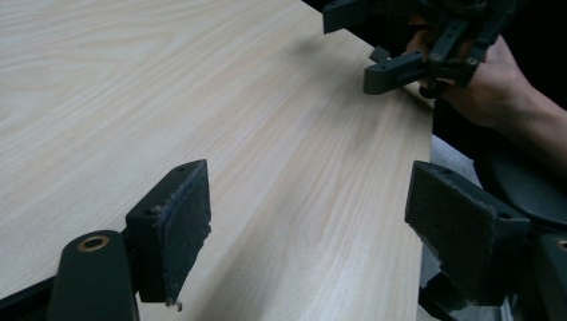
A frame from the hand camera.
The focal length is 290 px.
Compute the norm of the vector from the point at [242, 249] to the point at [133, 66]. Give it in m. 0.141
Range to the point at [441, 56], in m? 0.199
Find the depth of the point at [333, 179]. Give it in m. 0.200
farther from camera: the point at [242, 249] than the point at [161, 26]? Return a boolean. False
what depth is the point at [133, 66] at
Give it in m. 0.191
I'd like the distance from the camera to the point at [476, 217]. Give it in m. 0.070
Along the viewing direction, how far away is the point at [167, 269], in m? 0.067
